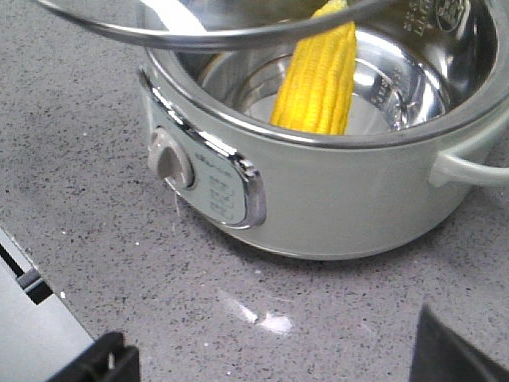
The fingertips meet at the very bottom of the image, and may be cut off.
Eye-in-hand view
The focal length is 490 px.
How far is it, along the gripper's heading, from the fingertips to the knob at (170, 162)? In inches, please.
7.7 inches

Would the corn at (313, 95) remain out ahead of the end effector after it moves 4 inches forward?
Yes

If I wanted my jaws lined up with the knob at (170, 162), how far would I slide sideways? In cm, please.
6.1 centimeters to the left

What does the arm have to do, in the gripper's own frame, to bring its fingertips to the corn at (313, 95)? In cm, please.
2.8 centimeters to the right, 4.0 centimeters up and 22.6 centimeters forward

